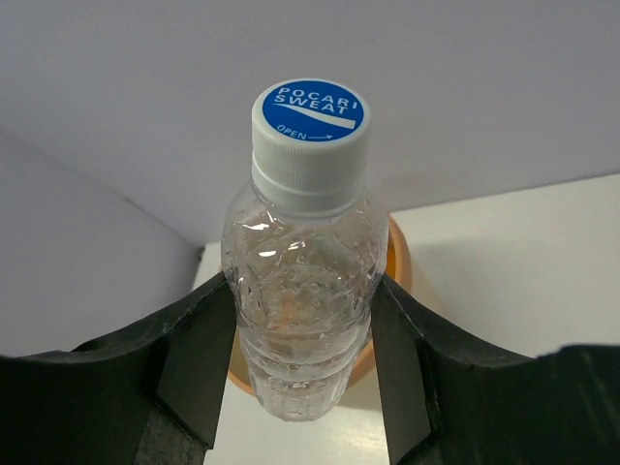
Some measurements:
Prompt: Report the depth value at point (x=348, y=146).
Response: 0.091 meters

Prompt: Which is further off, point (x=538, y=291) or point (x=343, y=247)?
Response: point (x=538, y=291)

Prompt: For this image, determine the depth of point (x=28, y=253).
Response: 0.658 meters

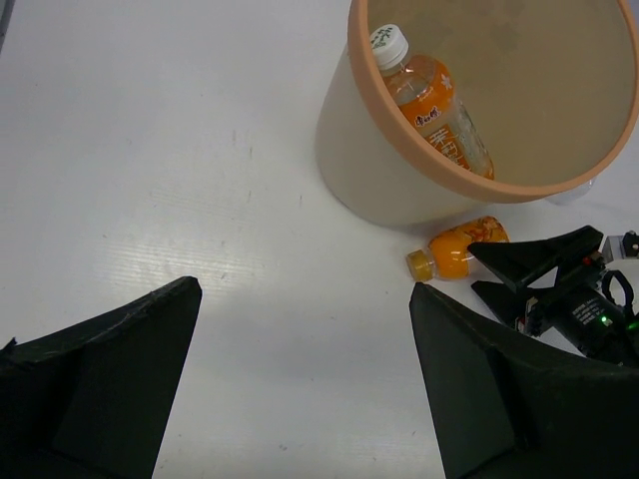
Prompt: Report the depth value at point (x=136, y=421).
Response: 0.099 meters

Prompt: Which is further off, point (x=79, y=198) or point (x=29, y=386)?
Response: point (x=79, y=198)

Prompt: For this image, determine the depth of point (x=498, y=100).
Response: 0.437 meters

